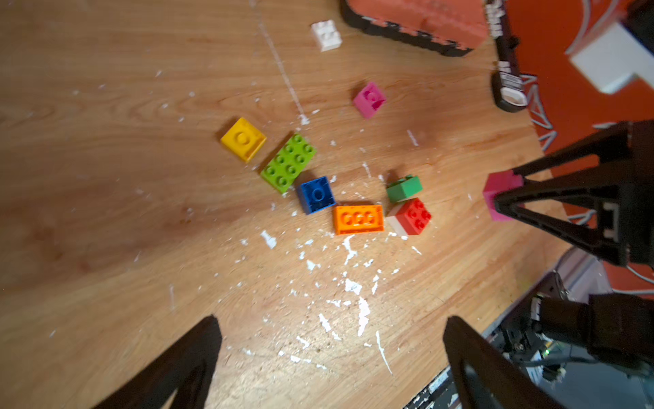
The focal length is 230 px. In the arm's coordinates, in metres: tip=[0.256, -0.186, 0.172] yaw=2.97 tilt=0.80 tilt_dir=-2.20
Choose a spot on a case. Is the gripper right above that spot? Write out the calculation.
Case: pixel (417, 25)
Spot straight below the gripper: (267, 284)
Error right in the picture ≈ 0.193 m
Error up in the picture ≈ 0.341 m
Picture right, in the arm's axes = (cos(yaw), sin(yaw)) = (cos(2.97), sin(2.97)) = (-0.985, 0.171)
Picture up, in the arm's axes = (-sin(yaw), cos(yaw)) = (-0.171, -0.985)
Move = error right * picture right + error up * picture up = 0.193 * (-0.985, 0.171) + 0.341 * (-0.171, -0.985) = (-0.248, -0.303) m
Target = tip + move = (0.256, -0.186) + (-0.248, -0.303) = (0.008, -0.489) m
Length of the move = sqrt((-0.248)^2 + (-0.303)^2) = 0.392 m
Lined up (within 0.02 m)? 0.392 >= 0.02, so no
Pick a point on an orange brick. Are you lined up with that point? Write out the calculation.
Orange brick: pixel (358, 219)
Spot straight below the gripper: (267, 284)
Error right in the picture ≈ 0.104 m
Error up in the picture ≈ 0.067 m
Picture right, in the arm's axes = (cos(yaw), sin(yaw)) = (cos(2.97), sin(2.97)) = (-0.985, 0.171)
Picture up, in the arm's axes = (-sin(yaw), cos(yaw)) = (-0.171, -0.985)
Move = error right * picture right + error up * picture up = 0.104 * (-0.985, 0.171) + 0.067 * (-0.171, -0.985) = (-0.114, -0.048) m
Target = tip + move = (0.256, -0.186) + (-0.114, -0.048) = (0.142, -0.234) m
Length of the move = sqrt((-0.114)^2 + (-0.048)^2) = 0.124 m
Lined up (within 0.02 m)? 0.124 >= 0.02, so no
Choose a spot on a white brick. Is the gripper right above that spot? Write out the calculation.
White brick: pixel (327, 34)
Spot straight below the gripper: (267, 284)
Error right in the picture ≈ 0.058 m
Error up in the picture ≈ 0.297 m
Picture right, in the arm's axes = (cos(yaw), sin(yaw)) = (cos(2.97), sin(2.97)) = (-0.985, 0.171)
Picture up, in the arm's axes = (-sin(yaw), cos(yaw)) = (-0.171, -0.985)
Move = error right * picture right + error up * picture up = 0.058 * (-0.985, 0.171) + 0.297 * (-0.171, -0.985) = (-0.108, -0.283) m
Target = tip + move = (0.256, -0.186) + (-0.108, -0.283) = (0.148, -0.469) m
Length of the move = sqrt((-0.108)^2 + (-0.283)^2) = 0.303 m
Lined up (within 0.02 m)? 0.303 >= 0.02, so no
